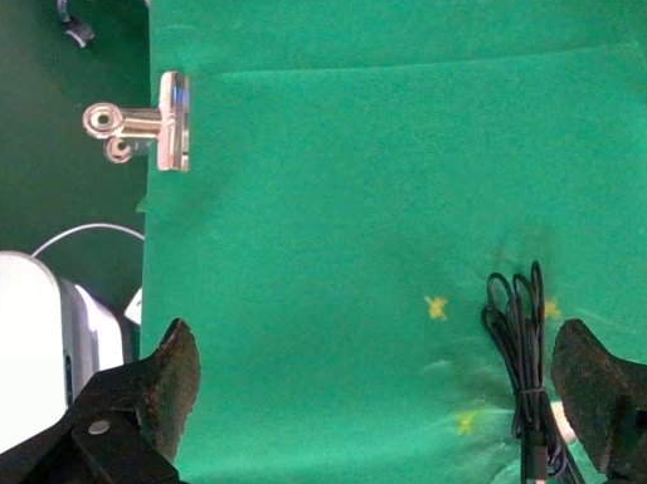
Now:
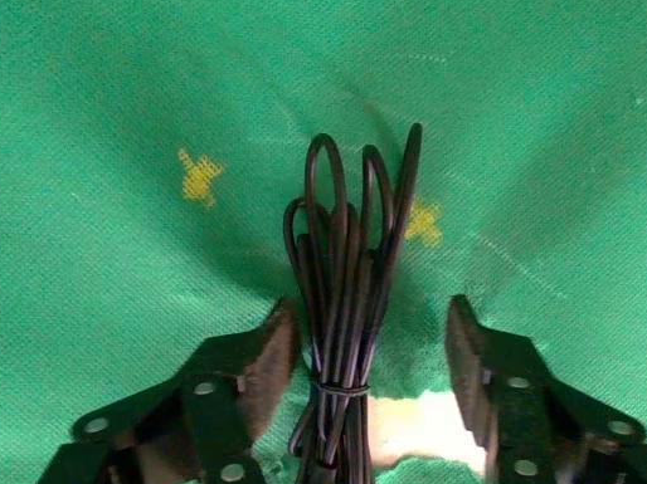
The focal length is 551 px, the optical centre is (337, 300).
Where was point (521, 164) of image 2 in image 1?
[591, 270]
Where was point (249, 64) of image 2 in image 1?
[449, 252]
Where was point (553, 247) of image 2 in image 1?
[622, 308]
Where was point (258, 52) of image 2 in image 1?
[451, 246]
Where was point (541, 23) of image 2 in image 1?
[579, 206]
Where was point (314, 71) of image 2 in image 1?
[478, 249]
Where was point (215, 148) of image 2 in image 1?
[442, 292]
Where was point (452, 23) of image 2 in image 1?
[536, 216]
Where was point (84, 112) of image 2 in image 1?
[381, 286]
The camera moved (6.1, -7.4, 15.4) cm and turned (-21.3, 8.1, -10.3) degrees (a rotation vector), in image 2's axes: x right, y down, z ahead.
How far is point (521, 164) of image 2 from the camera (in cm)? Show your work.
In image 1: (591, 270)
Lens distortion: small
Corrected for the turn = (591, 270) rotated by (21.3, -8.1, 10.3) degrees = (537, 101)
Parallax in y = 101 - 164 = -63 px
Pixels from centre = 101 - 300 = -199 px
Depth = (focal length * move down - pixels from centre * move ahead) / parallax = (551 * (-7.4) - (-199) * 15.4) / (-63) = (-4077.4 - (-3064.6)) / (-63) = -1012.8 / (-63) = 16.1 cm
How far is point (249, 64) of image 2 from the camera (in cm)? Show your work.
In image 1: (449, 252)
Lens distortion: small
Corrected for the turn = (449, 252) rotated by (21.3, -8.1, 10.3) degrees = (403, 49)
Parallax in x = 403 - 249 = 154 px
Pixels from centre = 403 - 337 = 66 px
Depth = (focal length * move right - pixels from centre * move ahead) / parallax = (551 * 6.1 - 66 * 15.4) / 154 = (3361.1 - 1016.4) / 154 = 2344.7 / 154 = 15.2 cm
